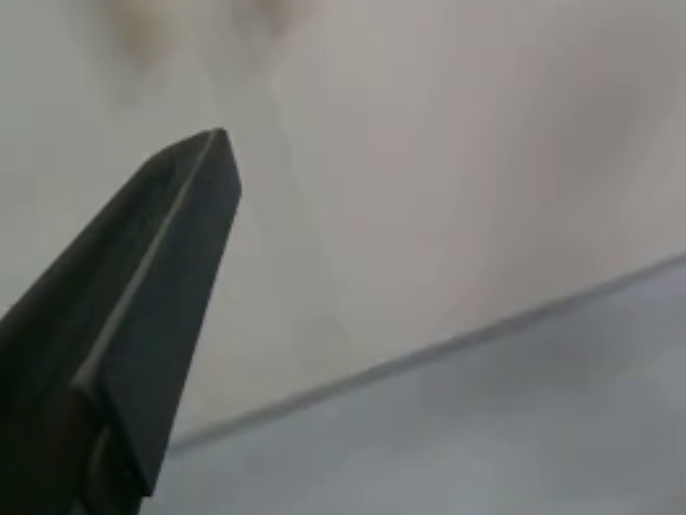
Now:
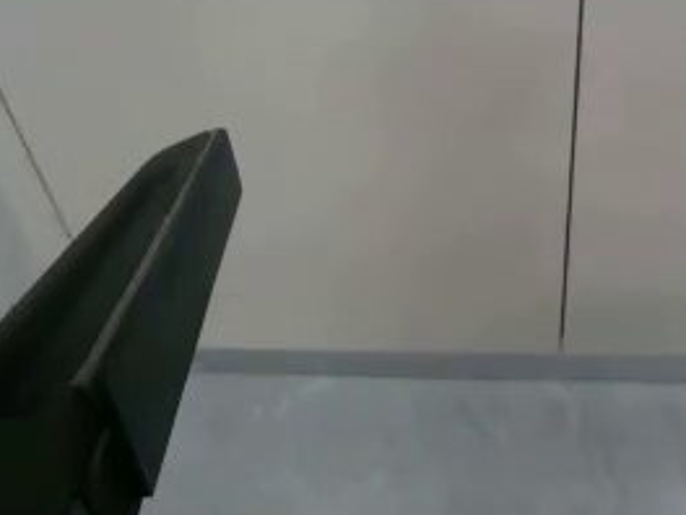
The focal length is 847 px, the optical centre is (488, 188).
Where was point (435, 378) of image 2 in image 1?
[222, 435]
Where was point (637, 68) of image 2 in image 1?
[309, 165]
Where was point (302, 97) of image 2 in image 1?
[8, 281]
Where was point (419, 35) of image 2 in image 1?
[103, 200]
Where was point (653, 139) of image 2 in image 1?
[342, 208]
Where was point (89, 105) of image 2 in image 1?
out of view
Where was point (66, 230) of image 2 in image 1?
out of view
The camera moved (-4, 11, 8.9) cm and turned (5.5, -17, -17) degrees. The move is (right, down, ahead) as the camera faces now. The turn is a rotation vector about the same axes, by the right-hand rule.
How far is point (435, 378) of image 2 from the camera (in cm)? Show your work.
In image 1: (222, 435)
Lens distortion: small
With the camera's turn undone = (222, 435) rotated by (-5.5, 17, 17) degrees = (405, 457)
Shift in y = 457 - 378 = 79 px
Pixels from centre = 457 - 188 = 269 px
Depth = (focal length × move down - pixels from centre × move ahead) / shift = (847 × 11 - 269 × 8.9) / 79 = (9317 - 2394.1) / 79 = 6922.9 / 79 = 87.6 cm
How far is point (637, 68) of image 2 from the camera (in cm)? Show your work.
In image 1: (309, 165)
Lens distortion: small
With the camera's turn undone = (309, 165) rotated by (-5.5, 17, 17) degrees = (562, 232)
Shift in y = 232 - 68 = 164 px
Pixels from centre = 232 - 188 = 44 px
Depth = (focal length × move down - pixels from centre × move ahead) / shift = (847 × 11 - 44 × 8.9) / 164 = (9317 - 391.6) / 164 = 8925.4 / 164 = 54.4 cm
